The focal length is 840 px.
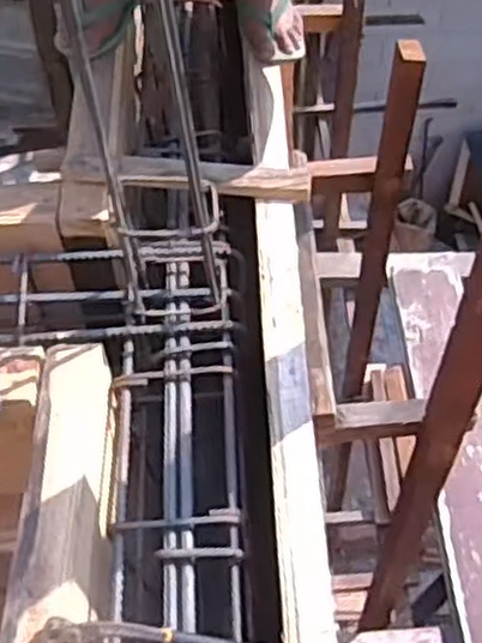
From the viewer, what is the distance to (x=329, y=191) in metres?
2.79

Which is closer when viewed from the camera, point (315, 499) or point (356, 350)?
point (315, 499)

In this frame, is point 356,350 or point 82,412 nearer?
point 82,412

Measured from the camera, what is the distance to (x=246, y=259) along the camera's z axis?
1.11m

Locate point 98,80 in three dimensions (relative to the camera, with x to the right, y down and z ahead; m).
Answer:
(-0.217, -0.369, 1.272)

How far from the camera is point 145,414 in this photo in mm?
1159

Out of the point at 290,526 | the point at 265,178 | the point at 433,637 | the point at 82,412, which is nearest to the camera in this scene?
the point at 290,526

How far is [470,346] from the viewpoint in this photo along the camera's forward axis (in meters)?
1.21

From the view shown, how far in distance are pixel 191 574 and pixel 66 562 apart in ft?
0.41

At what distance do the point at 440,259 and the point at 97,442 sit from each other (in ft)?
6.36

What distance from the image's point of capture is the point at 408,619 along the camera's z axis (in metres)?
2.24

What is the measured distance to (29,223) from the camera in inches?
43.65

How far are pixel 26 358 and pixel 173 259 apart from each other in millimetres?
216

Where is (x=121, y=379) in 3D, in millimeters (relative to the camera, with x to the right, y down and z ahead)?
(-139, 65, 1023)

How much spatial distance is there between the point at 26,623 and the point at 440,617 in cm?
174.8

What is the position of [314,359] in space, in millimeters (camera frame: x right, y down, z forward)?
(136, 66, 1542)

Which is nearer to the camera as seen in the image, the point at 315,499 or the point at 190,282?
the point at 315,499

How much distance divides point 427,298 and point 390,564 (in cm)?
90.0

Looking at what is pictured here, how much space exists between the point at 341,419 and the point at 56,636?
802 mm

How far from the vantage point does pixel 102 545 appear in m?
0.96

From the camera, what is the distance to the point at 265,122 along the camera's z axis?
1.17 meters

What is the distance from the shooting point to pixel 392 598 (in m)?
2.24

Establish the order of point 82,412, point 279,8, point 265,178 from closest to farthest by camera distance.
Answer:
point 82,412, point 265,178, point 279,8
